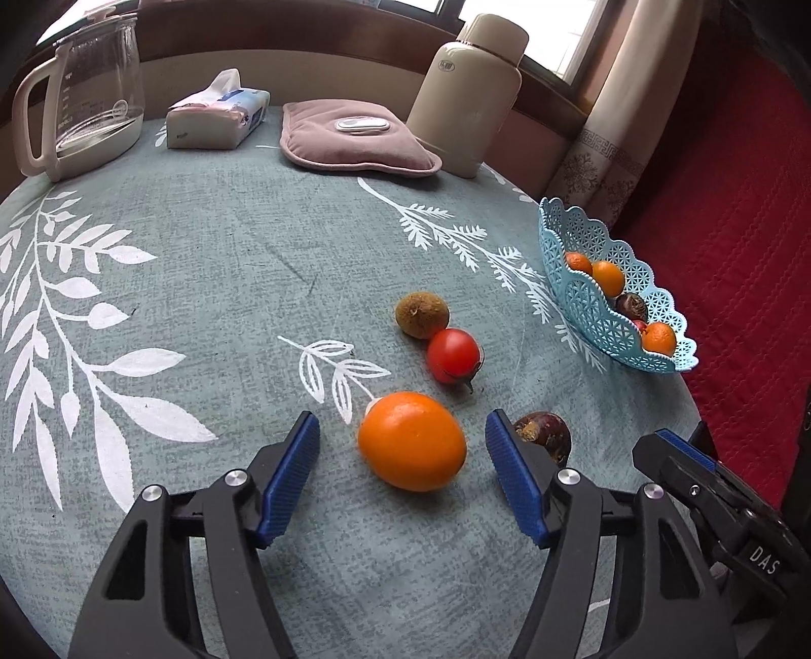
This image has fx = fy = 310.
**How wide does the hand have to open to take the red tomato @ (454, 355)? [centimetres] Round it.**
3 cm

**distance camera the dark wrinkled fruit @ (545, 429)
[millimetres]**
124 mm

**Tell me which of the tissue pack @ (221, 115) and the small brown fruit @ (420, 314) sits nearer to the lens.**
The small brown fruit

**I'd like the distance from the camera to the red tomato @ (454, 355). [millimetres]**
146 mm

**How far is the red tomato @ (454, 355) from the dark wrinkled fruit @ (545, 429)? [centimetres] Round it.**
5 cm

